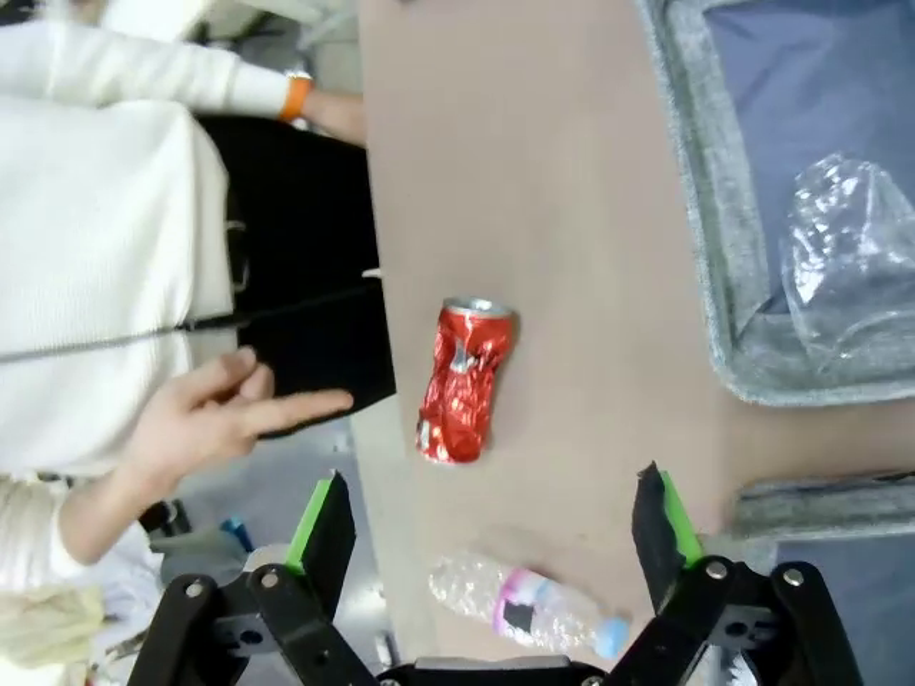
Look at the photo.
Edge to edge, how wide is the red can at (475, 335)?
Just about 4.6 centimetres.
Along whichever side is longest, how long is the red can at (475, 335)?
Best guess, 12.8 centimetres.
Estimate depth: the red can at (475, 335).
Somewhere near 35.9 centimetres.
